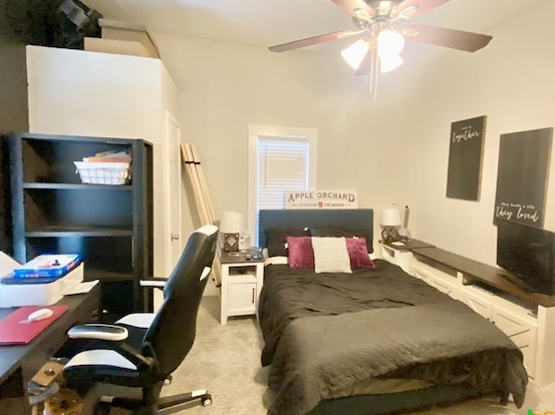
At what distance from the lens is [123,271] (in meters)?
2.36

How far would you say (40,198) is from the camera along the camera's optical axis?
7.43 ft

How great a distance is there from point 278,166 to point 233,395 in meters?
2.41

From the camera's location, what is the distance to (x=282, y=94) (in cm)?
359

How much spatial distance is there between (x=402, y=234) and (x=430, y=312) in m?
1.78

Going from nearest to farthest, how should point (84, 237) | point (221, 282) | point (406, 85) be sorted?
point (84, 237) < point (221, 282) < point (406, 85)

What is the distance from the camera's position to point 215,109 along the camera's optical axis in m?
3.46

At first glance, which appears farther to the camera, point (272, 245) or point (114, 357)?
point (272, 245)

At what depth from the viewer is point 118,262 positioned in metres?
2.46

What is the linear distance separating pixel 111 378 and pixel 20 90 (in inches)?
78.6

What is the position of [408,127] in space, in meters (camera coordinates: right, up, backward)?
(1.71, 1.03, -3.76)

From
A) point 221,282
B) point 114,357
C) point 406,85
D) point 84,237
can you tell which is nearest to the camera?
point 114,357

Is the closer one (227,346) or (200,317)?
(227,346)

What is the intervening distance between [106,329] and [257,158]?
8.25 ft

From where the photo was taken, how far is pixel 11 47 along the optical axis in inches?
79.5

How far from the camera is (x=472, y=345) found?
1.75 meters

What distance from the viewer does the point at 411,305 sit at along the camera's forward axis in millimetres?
2199

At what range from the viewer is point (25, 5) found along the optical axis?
6.92ft

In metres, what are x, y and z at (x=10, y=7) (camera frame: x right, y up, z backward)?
(-1.69, 1.28, -1.97)

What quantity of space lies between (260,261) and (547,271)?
2.31 metres

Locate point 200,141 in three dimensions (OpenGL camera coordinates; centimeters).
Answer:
(-87, 76, -347)

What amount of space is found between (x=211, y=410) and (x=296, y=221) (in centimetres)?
205

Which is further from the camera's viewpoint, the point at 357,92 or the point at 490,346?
the point at 357,92
